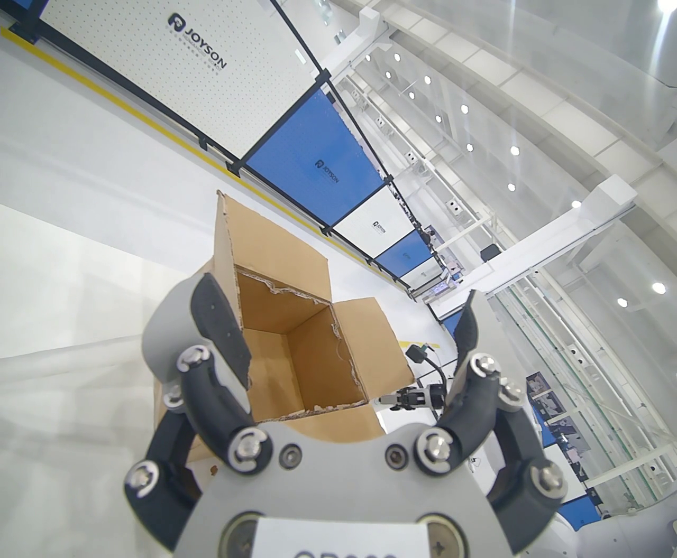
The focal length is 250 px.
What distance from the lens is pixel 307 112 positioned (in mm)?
2114

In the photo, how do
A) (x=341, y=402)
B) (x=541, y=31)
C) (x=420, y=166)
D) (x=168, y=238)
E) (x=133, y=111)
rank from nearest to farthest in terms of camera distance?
(x=341, y=402)
(x=168, y=238)
(x=133, y=111)
(x=541, y=31)
(x=420, y=166)

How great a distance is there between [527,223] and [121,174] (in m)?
7.100

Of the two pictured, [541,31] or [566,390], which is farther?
[566,390]

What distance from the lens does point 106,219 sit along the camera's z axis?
1.051m

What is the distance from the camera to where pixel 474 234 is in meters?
6.265

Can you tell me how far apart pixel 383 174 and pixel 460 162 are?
4.594 metres

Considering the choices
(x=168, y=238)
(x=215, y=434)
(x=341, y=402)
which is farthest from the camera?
(x=168, y=238)

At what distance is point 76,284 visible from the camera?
0.343 metres

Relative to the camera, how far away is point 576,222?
15.043ft

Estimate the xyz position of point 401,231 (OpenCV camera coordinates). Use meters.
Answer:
(0.932, -0.759, 3.991)

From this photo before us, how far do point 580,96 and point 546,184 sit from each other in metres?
1.639

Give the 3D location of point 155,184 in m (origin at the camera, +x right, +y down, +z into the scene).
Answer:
(-1.086, -0.552, 1.413)

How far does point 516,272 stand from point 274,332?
6.148 m

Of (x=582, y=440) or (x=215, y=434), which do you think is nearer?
(x=215, y=434)

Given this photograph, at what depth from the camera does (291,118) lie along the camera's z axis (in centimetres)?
210.9

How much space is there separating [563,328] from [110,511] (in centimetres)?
788.8

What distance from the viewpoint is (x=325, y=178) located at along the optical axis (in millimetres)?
2707

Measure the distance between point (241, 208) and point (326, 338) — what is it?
319mm

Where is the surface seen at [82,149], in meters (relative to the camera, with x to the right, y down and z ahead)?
(-1.276, -0.637, 1.139)

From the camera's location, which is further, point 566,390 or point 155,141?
point 566,390

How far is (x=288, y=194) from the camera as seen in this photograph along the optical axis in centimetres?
269.6

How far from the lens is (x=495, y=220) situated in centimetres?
608.9
